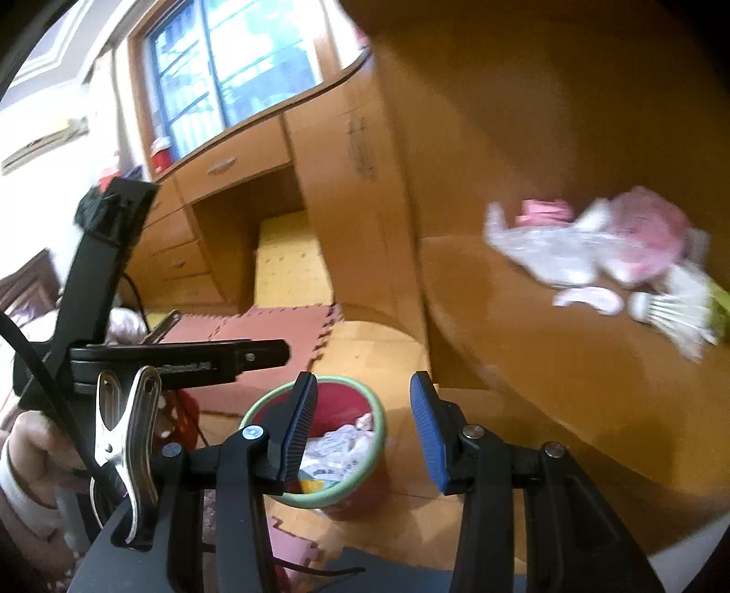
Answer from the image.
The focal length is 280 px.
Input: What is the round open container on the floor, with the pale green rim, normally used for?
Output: Holding rubbish
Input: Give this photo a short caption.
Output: Gripper in a room with wooden furniture
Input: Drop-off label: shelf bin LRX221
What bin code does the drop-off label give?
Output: LRX221
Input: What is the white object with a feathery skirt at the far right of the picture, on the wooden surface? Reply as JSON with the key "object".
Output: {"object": "shuttlecock"}
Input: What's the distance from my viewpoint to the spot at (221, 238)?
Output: 47.3 inches
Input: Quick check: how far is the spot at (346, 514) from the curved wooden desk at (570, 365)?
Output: 21.3 inches
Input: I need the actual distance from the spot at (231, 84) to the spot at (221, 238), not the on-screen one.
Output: 41.0 inches
